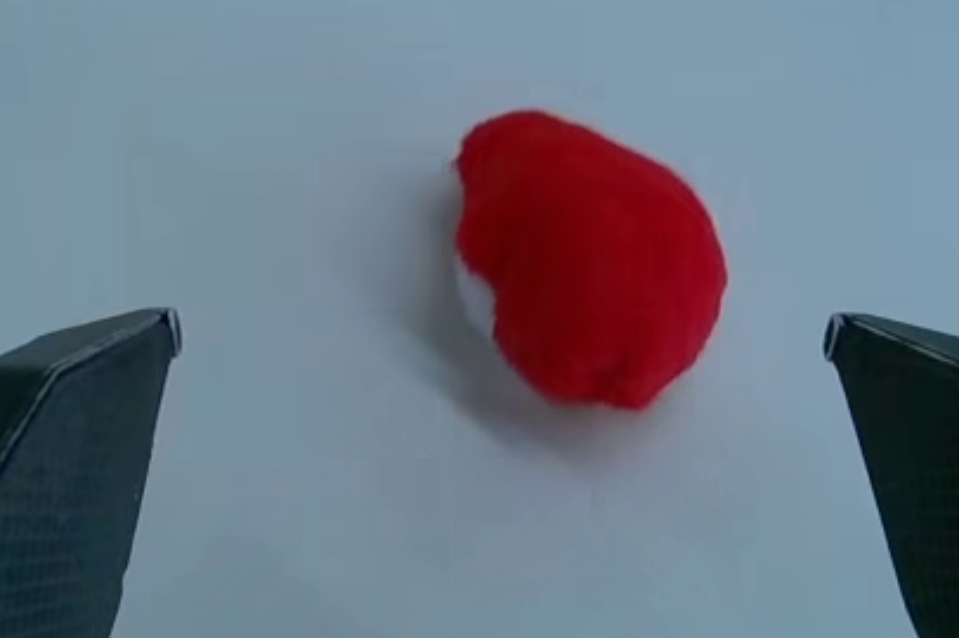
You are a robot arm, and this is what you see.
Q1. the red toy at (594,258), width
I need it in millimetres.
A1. 51 millimetres

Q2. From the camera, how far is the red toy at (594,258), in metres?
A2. 0.170 metres

